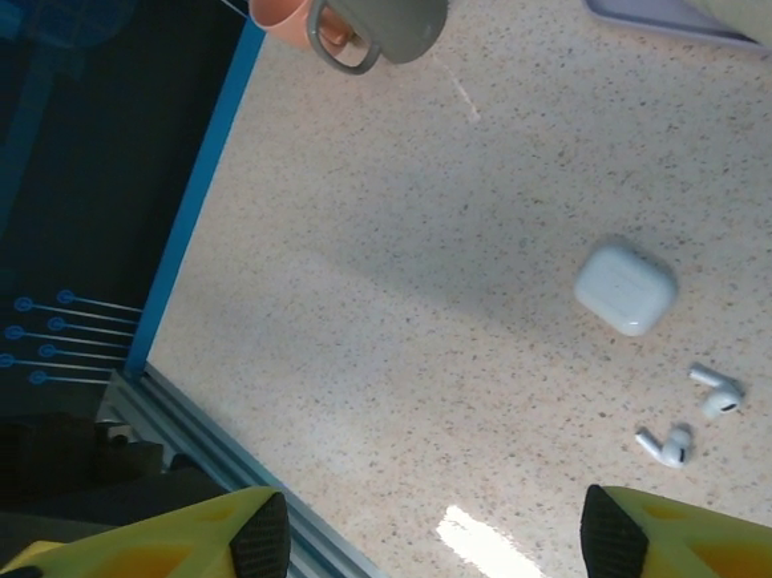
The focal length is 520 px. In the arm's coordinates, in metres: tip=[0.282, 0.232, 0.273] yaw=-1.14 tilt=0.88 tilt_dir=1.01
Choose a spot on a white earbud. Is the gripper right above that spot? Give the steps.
White earbud: at (674, 453)
Where the gripper would land: (677, 466)
Gap right in the image ~ -0.001 m
Gap up in the image ~ 0.007 m
Image right, in the arm's axes = (cos(yaw), sin(yaw)) = (cos(-1.14), sin(-1.14)) = (0.418, -0.909)
Image up, in the arm's axes = (-sin(yaw), cos(yaw)) = (0.909, 0.418)
Move = gap right * image right + gap up * image up = -0.001 * (0.418, -0.909) + 0.007 * (0.909, 0.418) = (0.006, 0.004) m
Target = tip + move = (0.282, 0.232) + (0.006, 0.004) = (0.288, 0.236) m
Distance to move = sqrt(0.006**2 + 0.004**2) = 0.007 m
Lined up (within 0.02 m)? 0.007 < 0.02, so yes
